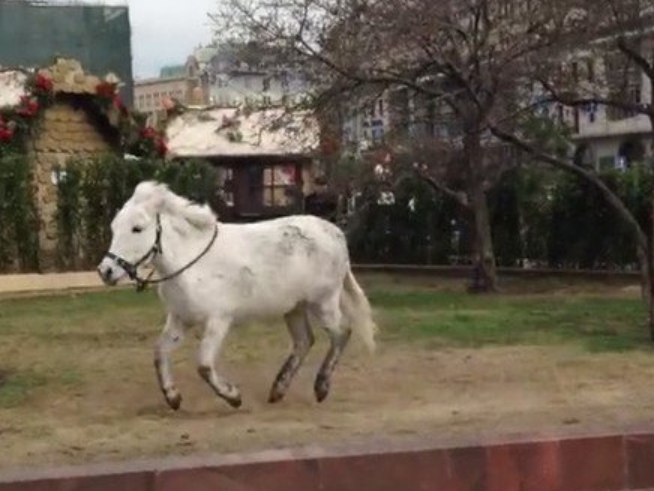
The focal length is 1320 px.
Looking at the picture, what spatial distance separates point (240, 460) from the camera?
7.09 metres

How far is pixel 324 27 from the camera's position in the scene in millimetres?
18335

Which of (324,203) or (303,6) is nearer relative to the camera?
(303,6)

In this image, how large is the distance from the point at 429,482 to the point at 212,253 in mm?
2816

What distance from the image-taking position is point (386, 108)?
77.0ft

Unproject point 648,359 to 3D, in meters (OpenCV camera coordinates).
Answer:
(3.02, 1.08, 12.61)

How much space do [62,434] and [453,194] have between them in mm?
14813

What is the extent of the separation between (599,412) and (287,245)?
8.36 ft

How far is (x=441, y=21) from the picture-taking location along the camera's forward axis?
50.6 feet

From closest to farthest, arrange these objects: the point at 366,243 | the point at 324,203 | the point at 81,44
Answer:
the point at 366,243 < the point at 324,203 < the point at 81,44

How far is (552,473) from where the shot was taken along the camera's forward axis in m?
7.57

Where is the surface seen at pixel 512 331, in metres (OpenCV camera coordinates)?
(2.14, 0.99, 15.45)

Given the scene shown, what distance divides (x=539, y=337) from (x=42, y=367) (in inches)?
219

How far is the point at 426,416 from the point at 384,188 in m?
19.2

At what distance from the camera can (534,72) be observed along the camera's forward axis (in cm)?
1595

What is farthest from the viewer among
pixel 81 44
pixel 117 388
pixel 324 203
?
pixel 81 44

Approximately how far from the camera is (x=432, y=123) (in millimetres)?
25793

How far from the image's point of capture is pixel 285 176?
37.2 meters

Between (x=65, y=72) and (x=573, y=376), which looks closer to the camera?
(x=573, y=376)

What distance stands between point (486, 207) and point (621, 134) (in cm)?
4610

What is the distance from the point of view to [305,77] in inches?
781

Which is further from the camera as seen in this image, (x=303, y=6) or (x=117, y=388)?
(x=303, y=6)

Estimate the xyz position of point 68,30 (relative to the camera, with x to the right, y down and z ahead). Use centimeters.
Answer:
(-1098, -911, 5571)
